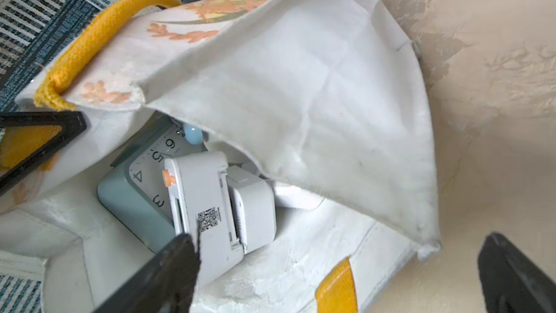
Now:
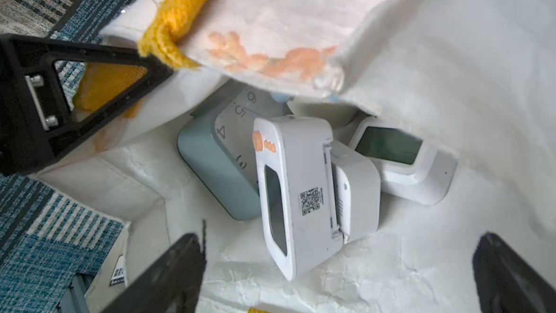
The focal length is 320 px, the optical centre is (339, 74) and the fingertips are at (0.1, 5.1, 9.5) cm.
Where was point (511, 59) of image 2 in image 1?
[307, 80]
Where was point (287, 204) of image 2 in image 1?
[186, 224]
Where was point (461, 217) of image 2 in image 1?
[329, 211]
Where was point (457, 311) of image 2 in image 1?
[313, 281]
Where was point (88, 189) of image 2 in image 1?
[8, 238]
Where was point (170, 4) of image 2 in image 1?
[56, 67]
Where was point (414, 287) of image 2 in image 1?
[294, 274]
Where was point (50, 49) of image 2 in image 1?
out of view
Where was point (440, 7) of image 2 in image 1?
[256, 48]
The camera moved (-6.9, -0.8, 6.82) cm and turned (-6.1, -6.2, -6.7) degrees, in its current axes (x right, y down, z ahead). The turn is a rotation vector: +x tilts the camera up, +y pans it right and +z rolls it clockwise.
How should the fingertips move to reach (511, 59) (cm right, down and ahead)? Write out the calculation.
Same point in image 1: (307, 80)
Lens distortion: small
Corrected for the turn = (307, 80) rotated by (6.1, 6.2, 6.7) degrees = (343, 44)
Disparity in x = 343 - 511 = -168 px
Pixels from centre = 343 - 339 = 4 px
Depth = (focal length * move right - pixels from centre * move ahead) / disparity = (320 * (-6.9) - 4 * 6.82) / (-168) = (-2208 - 27.28) / (-168) = -2235.28 / (-168) = 13.3 cm
Right of the camera = (x - centre x) * depth / focal length = (511 - 339) * 13.3 / 320 = 7.1 cm
Down from the camera = (y - centre y) * depth / focal length = (59 - 74) * 13.3 / 320 = -0.6 cm
Offset = (right, down, depth) - fingertips = (7.1, -0.6, 13.3) - (0.1, 5.1, 9.5) = (7.0, -5.7, 3.8) cm
Between the fingers? no
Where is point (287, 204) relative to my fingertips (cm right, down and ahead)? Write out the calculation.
Same point in image 1: (186, 224)
Lens distortion: small
Corrected for the turn = (186, 224) rotated by (6.1, 6.2, 6.7) degrees = (219, 164)
Disparity in x = 219 - 287 = -68 px
Pixels from centre = 219 - 339 = -120 px
Depth = (focal length * move right - pixels from centre * move ahead) / disparity = (320 * (-6.9) - (-120) * 6.82) / (-68) = (-2208 - (-818.4)) / (-68) = -1389.6 / (-68) = 20.4 cm
Right of the camera ~ -3.3 cm
Down from the camera ~ 7.8 cm
Offset = (right, down, depth) - fingertips = (-3.3, 7.8, 20.4) - (0.1, 5.1, 9.5) = (-3.4, 2.7, 10.9) cm
Between the fingers? no
